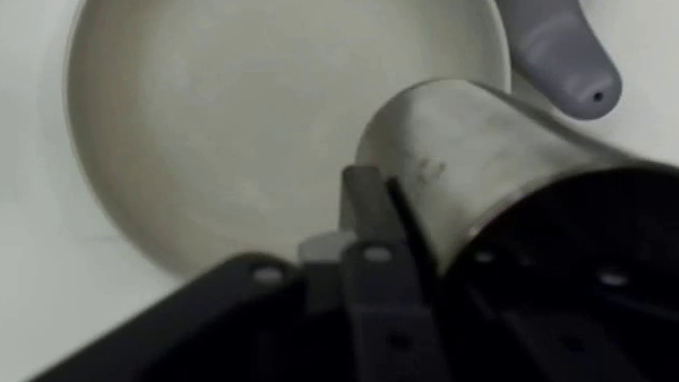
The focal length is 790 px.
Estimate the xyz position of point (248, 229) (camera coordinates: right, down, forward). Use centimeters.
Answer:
(-5.1, 2.1, 43.7)

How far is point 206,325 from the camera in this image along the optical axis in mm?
108

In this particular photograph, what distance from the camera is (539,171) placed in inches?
5.27

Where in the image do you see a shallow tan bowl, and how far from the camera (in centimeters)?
[253,46], 41.5 centimeters

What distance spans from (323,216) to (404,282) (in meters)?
0.322

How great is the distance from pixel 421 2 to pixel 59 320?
27.7 centimetres

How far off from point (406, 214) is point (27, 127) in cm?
32.7

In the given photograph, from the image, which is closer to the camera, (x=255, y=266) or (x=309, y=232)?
(x=255, y=266)

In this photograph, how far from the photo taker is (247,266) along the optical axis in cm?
12.2

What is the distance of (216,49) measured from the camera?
41.2cm

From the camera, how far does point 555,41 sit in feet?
1.317

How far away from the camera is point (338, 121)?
1.423ft

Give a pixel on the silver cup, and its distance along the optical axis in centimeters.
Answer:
(466, 138), 15.5 centimeters

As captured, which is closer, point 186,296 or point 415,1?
point 186,296

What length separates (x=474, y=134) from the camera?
0.511ft

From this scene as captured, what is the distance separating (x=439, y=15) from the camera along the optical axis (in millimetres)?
410

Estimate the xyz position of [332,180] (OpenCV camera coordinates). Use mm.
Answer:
(-4, -6, 442)

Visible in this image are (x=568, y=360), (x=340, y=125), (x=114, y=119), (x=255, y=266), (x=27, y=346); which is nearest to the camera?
(x=568, y=360)

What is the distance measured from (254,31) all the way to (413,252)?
29.1 cm
